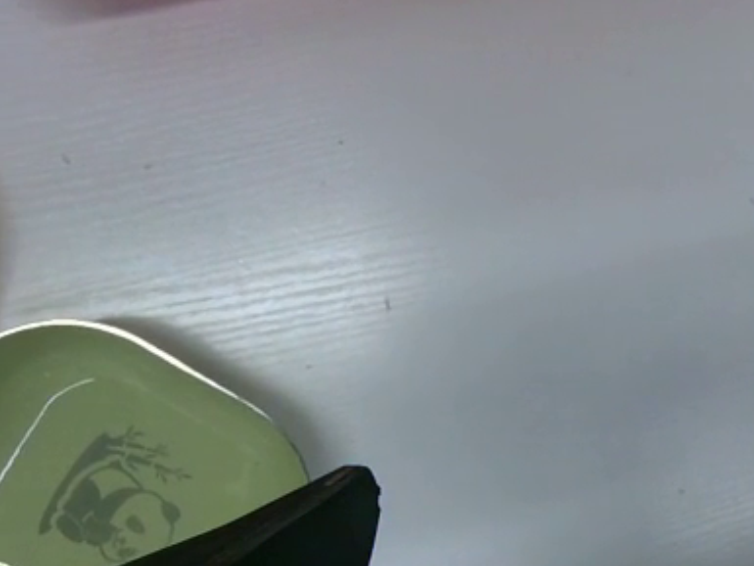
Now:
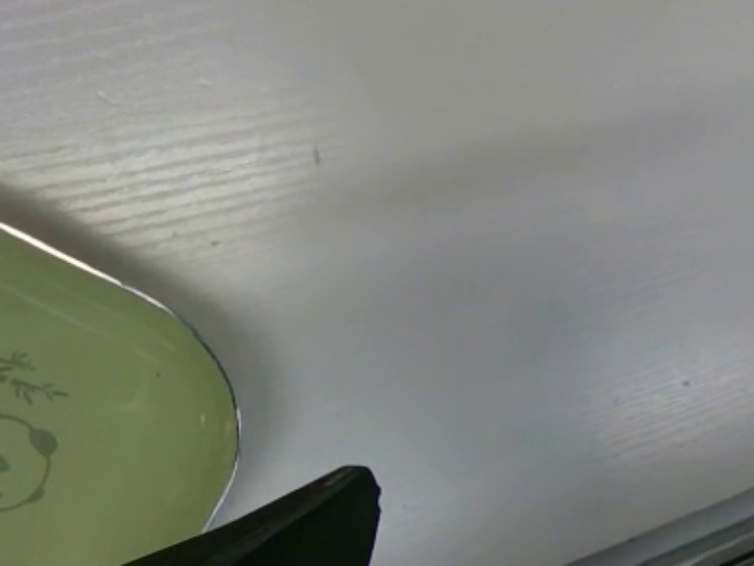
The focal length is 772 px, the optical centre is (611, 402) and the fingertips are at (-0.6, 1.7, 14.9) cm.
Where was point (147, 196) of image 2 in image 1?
[263, 332]
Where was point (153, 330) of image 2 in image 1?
[256, 430]
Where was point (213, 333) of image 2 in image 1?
[300, 436]
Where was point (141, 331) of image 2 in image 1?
[248, 432]
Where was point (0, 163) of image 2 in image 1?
[166, 309]
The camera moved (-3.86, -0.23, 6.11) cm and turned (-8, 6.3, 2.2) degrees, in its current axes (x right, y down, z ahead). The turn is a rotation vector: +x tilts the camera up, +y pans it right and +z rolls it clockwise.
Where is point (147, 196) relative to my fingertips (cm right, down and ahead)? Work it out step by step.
In image 1: (263, 332)
Lens distortion: small
Without the rotation = (263, 332) rotated by (8, -6.3, -2.2) degrees = (141, 230)
Parallax in y = 230 - 196 = 34 px
Pixels from centre = 230 - 402 = -172 px
Depth = (focal length * move down - pixels from centre * move ahead) / parallax = (772 * (-0.23) - (-172) * 6.11) / 34 = (-177.56 - (-1050.92)) / 34 = 873.36 / 34 = 25.7 cm
Right of the camera ≈ -15.7 cm
Down from the camera ≈ -6.9 cm
Offset = (right, down, depth) - fingertips = (-15.7, -6.9, 25.7) - (-0.6, 1.7, 14.9) = (-15.1, -8.6, 10.8) cm
If I closed now, would that point be between the fingertips? no
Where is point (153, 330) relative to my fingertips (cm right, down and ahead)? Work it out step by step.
In image 1: (256, 430)
Lens distortion: small
Without the rotation = (256, 430) rotated by (8, -6.3, -2.2) degrees = (145, 336)
Parallax in x = 145 - 153 = -8 px, too small to triangulate
Depth ≈ 24.3 cm
Right of the camera ≈ -14.6 cm
Down from the camera ≈ -2.3 cm
Offset = (right, down, depth) - fingertips = (-14.6, -2.3, 24.3) - (-0.6, 1.7, 14.9) = (-14.0, -4.0, 9.4) cm
If I closed now, would that point be between the fingertips? no
